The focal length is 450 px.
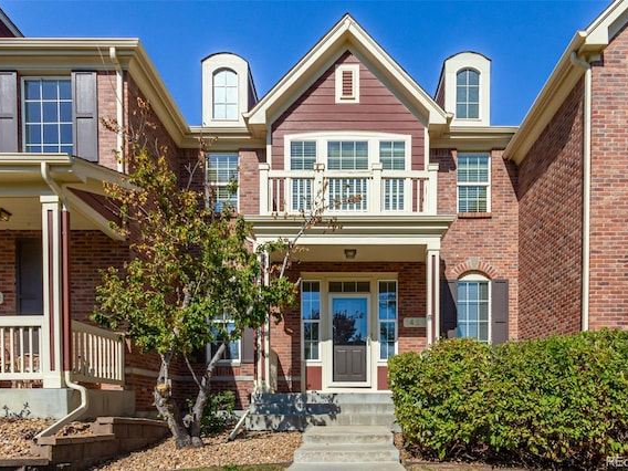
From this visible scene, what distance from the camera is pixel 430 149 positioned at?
37.1ft

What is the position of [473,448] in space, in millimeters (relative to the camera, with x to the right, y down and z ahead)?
(2253, 2998, 6326)

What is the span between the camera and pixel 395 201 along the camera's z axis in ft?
31.7

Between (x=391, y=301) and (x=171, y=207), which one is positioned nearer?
(x=171, y=207)

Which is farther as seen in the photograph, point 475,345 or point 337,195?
point 337,195

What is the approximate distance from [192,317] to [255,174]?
18.6 ft

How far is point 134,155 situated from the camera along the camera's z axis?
8696 mm

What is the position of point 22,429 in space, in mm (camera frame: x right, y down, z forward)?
(-3882, 2587, 6124)

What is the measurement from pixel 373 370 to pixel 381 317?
1.27 metres

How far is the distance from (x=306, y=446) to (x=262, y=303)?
7.54 ft

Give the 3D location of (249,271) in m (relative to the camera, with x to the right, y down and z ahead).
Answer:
(-0.99, 0.55, 6.97)

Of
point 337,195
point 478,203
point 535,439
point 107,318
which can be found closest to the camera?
point 535,439

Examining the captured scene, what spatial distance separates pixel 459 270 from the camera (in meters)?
11.0

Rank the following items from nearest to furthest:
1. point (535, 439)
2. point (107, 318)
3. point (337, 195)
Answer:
1. point (535, 439)
2. point (107, 318)
3. point (337, 195)

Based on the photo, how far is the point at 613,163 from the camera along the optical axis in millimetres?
7664

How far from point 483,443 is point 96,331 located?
6276mm

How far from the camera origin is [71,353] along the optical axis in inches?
270

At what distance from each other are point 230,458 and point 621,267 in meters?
7.03

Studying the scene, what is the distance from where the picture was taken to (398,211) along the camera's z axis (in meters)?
9.23

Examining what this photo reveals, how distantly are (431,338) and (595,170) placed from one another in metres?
4.22

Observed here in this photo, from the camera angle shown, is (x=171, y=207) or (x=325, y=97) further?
(x=325, y=97)

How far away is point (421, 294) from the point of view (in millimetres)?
10866

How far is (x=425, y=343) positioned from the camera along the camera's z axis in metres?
10.8
